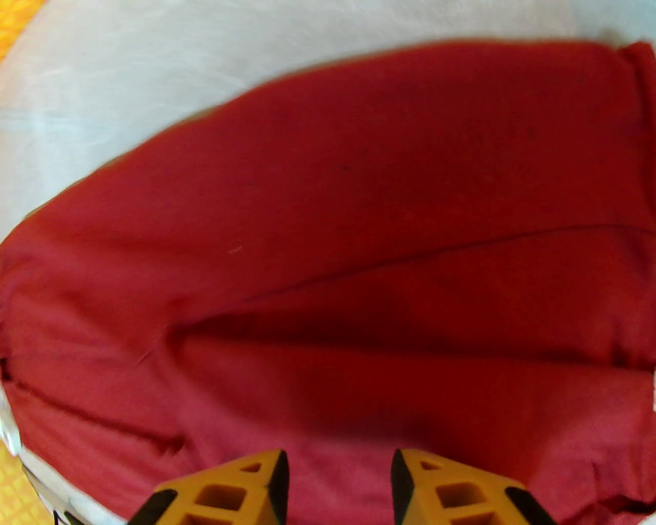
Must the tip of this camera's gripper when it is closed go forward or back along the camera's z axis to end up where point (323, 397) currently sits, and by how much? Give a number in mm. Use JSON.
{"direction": "forward", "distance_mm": 36}

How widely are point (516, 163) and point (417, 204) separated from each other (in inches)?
1.55

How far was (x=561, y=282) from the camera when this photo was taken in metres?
0.102

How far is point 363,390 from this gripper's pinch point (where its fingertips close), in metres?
0.034

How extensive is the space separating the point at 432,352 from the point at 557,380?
0.051m

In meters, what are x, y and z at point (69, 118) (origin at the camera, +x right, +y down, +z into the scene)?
(-0.171, -0.107, 0.152)

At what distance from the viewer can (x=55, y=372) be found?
0.625 ft

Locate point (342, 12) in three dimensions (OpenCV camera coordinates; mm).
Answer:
(5, -108, 106)

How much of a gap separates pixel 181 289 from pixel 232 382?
0.149ft

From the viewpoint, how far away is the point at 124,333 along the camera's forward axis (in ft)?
0.504

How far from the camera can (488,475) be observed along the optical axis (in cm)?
6.7

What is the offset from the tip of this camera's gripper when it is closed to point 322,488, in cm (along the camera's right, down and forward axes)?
(-0.5, 4.6, 4.5)

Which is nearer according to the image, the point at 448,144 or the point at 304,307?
the point at 448,144

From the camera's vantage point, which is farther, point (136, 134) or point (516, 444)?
point (136, 134)

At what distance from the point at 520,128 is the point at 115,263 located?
0.608 feet

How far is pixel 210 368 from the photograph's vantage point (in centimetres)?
13.7

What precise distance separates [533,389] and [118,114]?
23.0 centimetres

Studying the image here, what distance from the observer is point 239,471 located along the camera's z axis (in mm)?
71

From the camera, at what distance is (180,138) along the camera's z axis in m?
0.128

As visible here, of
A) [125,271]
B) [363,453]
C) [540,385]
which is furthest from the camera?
[125,271]

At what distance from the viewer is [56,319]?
170 mm

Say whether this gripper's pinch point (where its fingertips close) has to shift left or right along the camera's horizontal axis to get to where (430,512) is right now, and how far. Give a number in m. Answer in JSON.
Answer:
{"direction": "right", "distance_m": 0.019}

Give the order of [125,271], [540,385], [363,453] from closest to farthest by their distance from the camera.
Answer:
[540,385], [363,453], [125,271]

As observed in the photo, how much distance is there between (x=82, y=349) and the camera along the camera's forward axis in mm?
169

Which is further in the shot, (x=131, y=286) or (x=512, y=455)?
(x=131, y=286)

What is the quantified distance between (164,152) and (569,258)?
16.9cm

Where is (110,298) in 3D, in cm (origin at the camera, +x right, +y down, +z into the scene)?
(-11.6, 1.0, 15.4)
